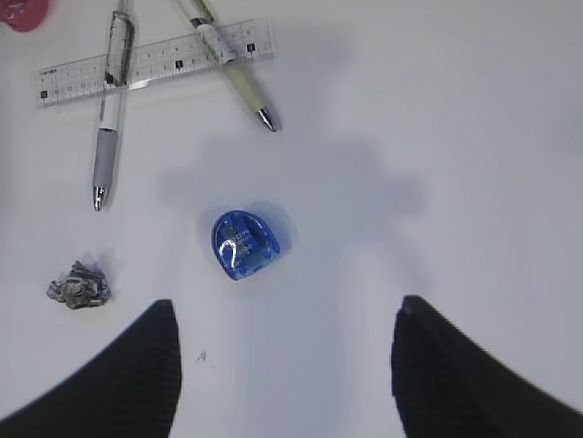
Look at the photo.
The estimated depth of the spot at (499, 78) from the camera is 11.8 inches.
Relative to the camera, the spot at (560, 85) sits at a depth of 11.6 inches.
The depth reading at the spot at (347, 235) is 12.2 inches.
